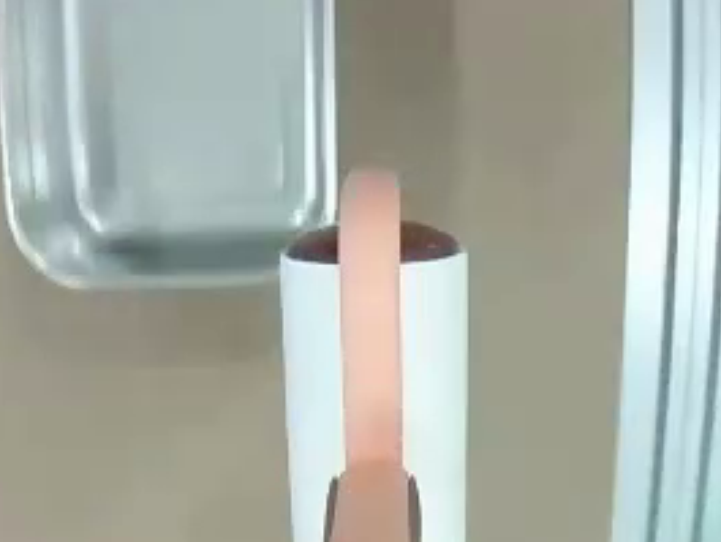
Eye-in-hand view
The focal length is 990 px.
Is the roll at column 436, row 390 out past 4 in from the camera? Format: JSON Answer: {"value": true}
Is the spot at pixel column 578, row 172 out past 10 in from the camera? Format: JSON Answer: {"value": true}
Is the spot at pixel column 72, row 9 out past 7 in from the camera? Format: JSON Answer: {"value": true}
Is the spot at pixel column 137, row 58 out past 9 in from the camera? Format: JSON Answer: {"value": true}
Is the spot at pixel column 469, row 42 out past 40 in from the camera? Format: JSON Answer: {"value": false}
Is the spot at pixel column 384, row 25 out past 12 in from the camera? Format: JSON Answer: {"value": true}
